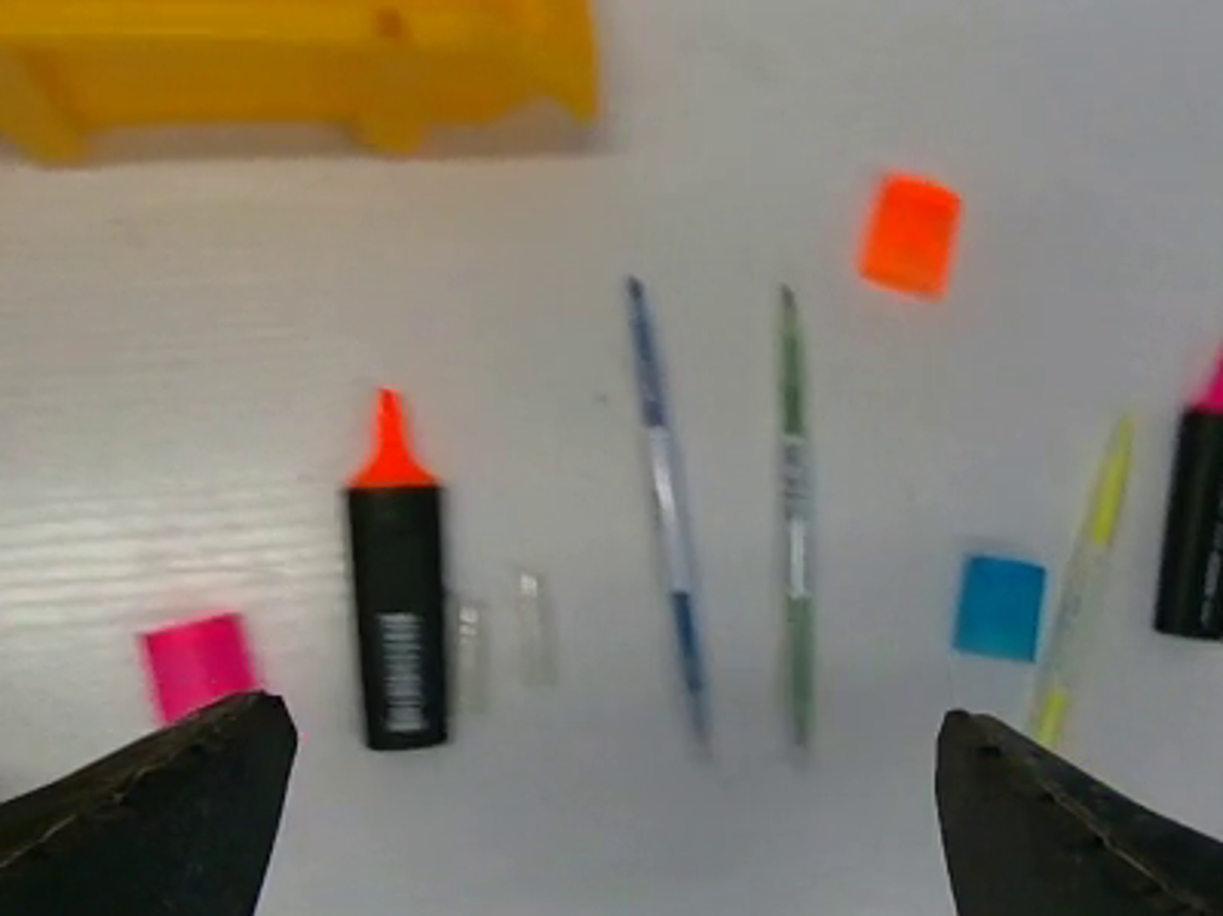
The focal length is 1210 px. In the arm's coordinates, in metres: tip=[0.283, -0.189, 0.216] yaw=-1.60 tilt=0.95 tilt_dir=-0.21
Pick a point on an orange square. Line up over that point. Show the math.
Orange square: at (911, 234)
Going straight down, the gripper lands at: (468, 684)
Error right in the image ≈ 0.133 m
Error up in the image ≈ 0.139 m
Image right, in the arm's axes = (cos(yaw), sin(yaw)) = (cos(-1.60), sin(-1.60)) = (-0.029, -1.000)
Image up, in the arm's axes = (-sin(yaw), cos(yaw)) = (1.000, -0.029)
Move = error right * image right + error up * image up = 0.133 * (-0.029, -1.000) + 0.139 * (1.000, -0.029) = (0.135, -0.137) m
New position = tip + move = (0.283, -0.189) + (0.135, -0.137) = (0.418, -0.326) m
Length of the move = sqrt(0.135^2 + (-0.137)^2) = 0.192 m
Lined up before moving (within 0.02 m)? 0.192 >= 0.02, so no
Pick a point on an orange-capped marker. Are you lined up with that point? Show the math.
Orange-capped marker: at (396, 601)
Going straight down, the gripper lands at: (468, 684)
Error right in the image ≈ -0.021 m
Error up in the image ≈ 0.023 m
Image right, in the arm's axes = (cos(yaw), sin(yaw)) = (cos(-1.60), sin(-1.60)) = (-0.029, -1.000)
Image up, in the arm's axes = (-sin(yaw), cos(yaw)) = (1.000, -0.029)
Move = error right * image right + error up * image up = -0.021 * (-0.029, -1.000) + 0.023 * (1.000, -0.029) = (0.024, 0.020) m
New position = tip + move = (0.283, -0.189) + (0.024, 0.020) = (0.307, -0.169) m
Length of the move = sqrt(0.024^2 + 0.020^2) = 0.031 m
Lined up (within 0.02 m)? 0.031 >= 0.02, so no
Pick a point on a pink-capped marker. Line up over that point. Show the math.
Pink-capped marker: at (1209, 500)
Going straight down, the gripper lands at: (468, 684)
Error right in the image ≈ 0.230 m
Error up in the image ≈ 0.059 m
Image right, in the arm's axes = (cos(yaw), sin(yaw)) = (cos(-1.60), sin(-1.60)) = (-0.029, -1.000)
Image up, in the arm's axes = (-sin(yaw), cos(yaw)) = (1.000, -0.029)
Move = error right * image right + error up * image up = 0.230 * (-0.029, -1.000) + 0.059 * (1.000, -0.029) = (0.052, -0.232) m
New position = tip + move = (0.283, -0.189) + (0.052, -0.232) = (0.335, -0.421) m
Length of the move = sqrt(0.052^2 + (-0.232)^2) = 0.238 m
Lined up before moving (within 0.02 m)? 0.238 >= 0.02, so no
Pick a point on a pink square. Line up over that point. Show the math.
Pink square: at (197, 663)
Going straight down, the gripper lands at: (468, 684)
Error right in the image ≈ -0.073 m
Error up in the image ≈ 0.007 m
Image right, in the arm's axes = (cos(yaw), sin(yaw)) = (cos(-1.60), sin(-1.60)) = (-0.029, -1.000)
Image up, in the arm's axes = (-sin(yaw), cos(yaw)) = (1.000, -0.029)
Move = error right * image right + error up * image up = -0.073 * (-0.029, -1.000) + 0.007 * (1.000, -0.029) = (0.009, 0.073) m
New position = tip + move = (0.283, -0.189) + (0.009, 0.073) = (0.292, -0.116) m
Length of the move = sqrt(0.009^2 + 0.073^2) = 0.074 m
Lined up before moving (within 0.02 m)? 0.074 >= 0.02, so no
